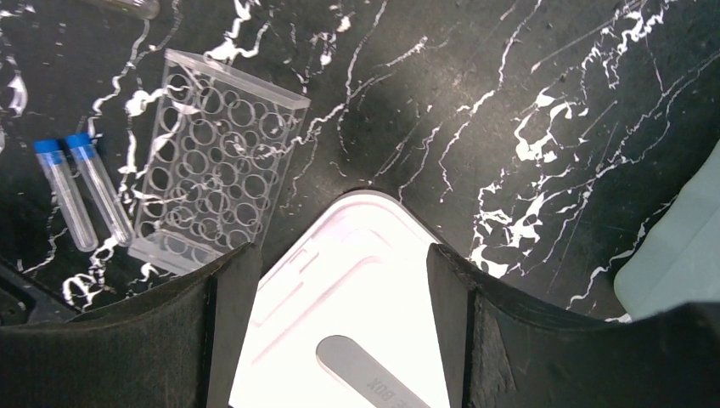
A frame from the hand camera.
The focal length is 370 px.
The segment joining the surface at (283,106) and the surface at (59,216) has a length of 200 millimeters.
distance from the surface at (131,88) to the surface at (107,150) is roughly 49 millimeters
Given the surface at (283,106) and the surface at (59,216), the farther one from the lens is the surface at (59,216).
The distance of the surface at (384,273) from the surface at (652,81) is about 192 millimeters.
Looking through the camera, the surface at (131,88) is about 241 millimeters away.
